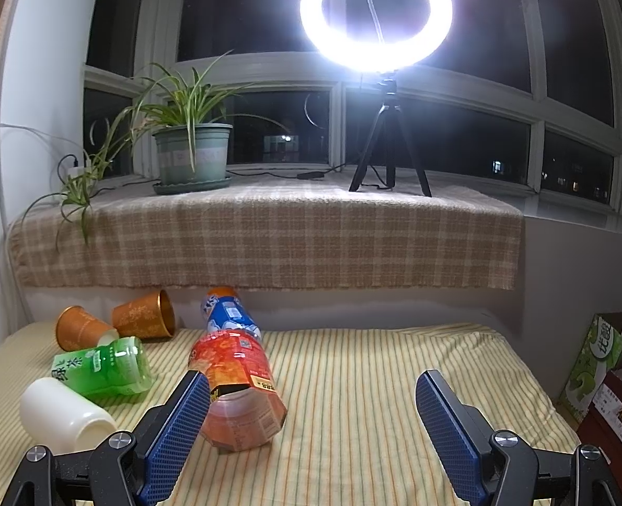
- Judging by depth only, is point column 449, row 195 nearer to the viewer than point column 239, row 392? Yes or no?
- No
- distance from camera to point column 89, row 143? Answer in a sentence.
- Relative to the camera, point column 89, row 143 sits at a depth of 28.8 in.
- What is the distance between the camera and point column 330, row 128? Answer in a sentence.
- The depth of point column 330, row 128 is 44.2 in.
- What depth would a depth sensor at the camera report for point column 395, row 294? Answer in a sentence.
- Looking through the camera, point column 395, row 294 is about 18.8 in away.
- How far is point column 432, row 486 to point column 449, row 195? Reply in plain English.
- Straight-line distance, point column 432, row 486 to point column 449, row 195: 17.7 in.
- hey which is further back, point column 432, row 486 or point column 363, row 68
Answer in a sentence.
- Between point column 432, row 486 and point column 363, row 68, the greater distance from the camera belongs to point column 363, row 68.
